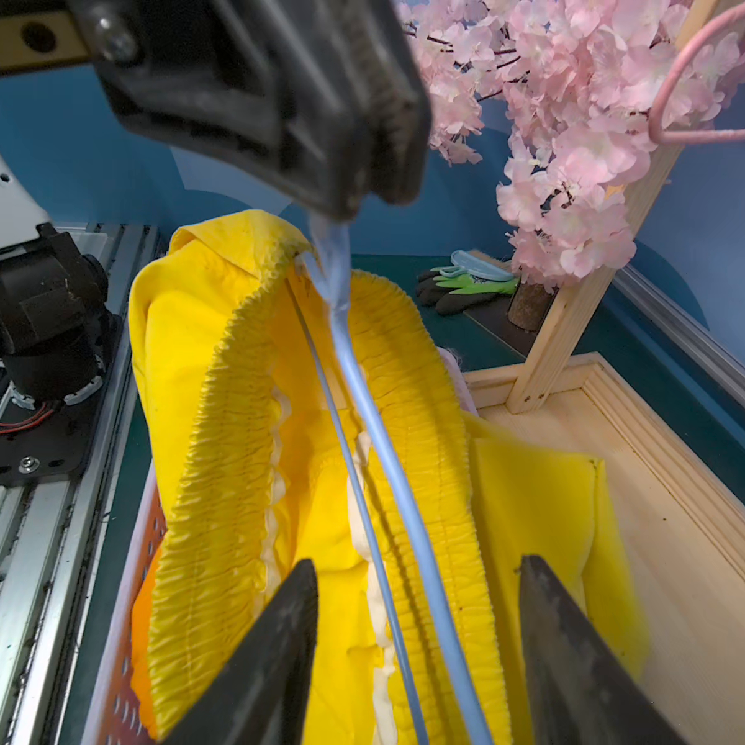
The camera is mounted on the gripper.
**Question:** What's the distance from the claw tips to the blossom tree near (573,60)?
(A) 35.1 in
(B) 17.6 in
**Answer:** B

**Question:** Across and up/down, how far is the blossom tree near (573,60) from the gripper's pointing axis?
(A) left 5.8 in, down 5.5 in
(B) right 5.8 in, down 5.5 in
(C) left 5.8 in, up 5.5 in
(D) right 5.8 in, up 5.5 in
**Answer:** D

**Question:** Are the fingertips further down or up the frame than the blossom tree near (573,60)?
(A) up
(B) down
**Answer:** B

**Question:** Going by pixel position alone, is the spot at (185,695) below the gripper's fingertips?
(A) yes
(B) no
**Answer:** A

